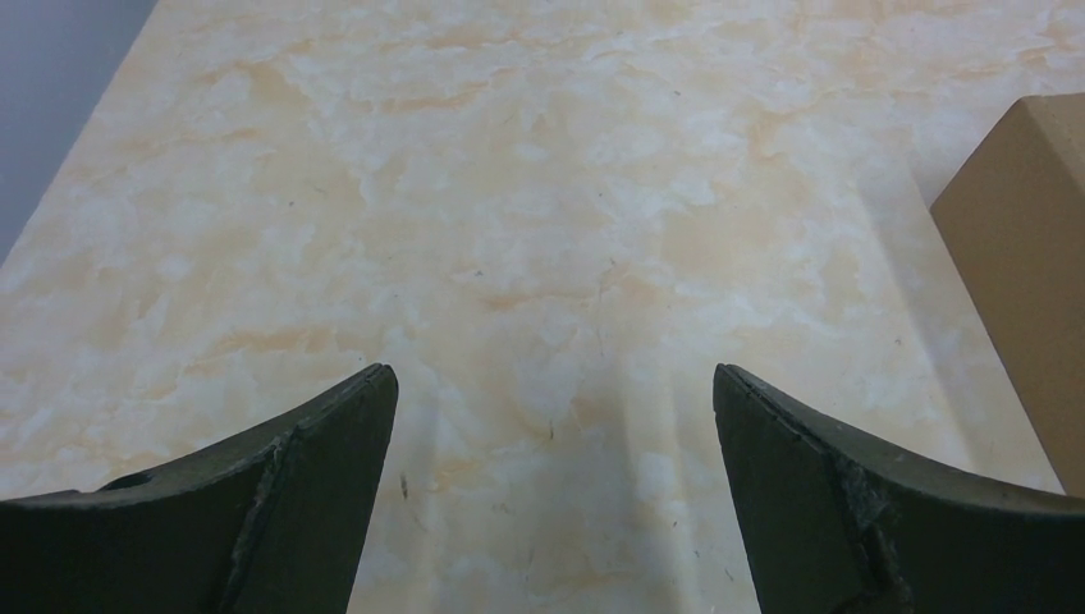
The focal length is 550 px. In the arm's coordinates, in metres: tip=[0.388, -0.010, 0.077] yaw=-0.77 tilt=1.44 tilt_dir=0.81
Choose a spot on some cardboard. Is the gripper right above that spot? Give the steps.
Cardboard: at (1007, 211)
Going straight down, the gripper lands at: (565, 450)
Error right in the picture ≈ 0.162 m
Error up in the picture ≈ 0.070 m
Picture right, in the arm's axes = (cos(yaw), sin(yaw)) = (cos(-0.77), sin(-0.77)) = (0.718, -0.696)
Picture up, in the arm's axes = (-sin(yaw), cos(yaw)) = (0.696, 0.718)
Move = error right · picture right + error up · picture up = 0.162 · (0.718, -0.696) + 0.070 · (0.696, 0.718) = (0.165, -0.062) m
Goal = tip + move = (0.388, -0.010) + (0.165, -0.062) = (0.553, -0.072) m
Length of the move = √(0.165² + (-0.062)²) = 0.176 m
Lined up (within 0.02 m)? 0.176 ≥ 0.02, so no
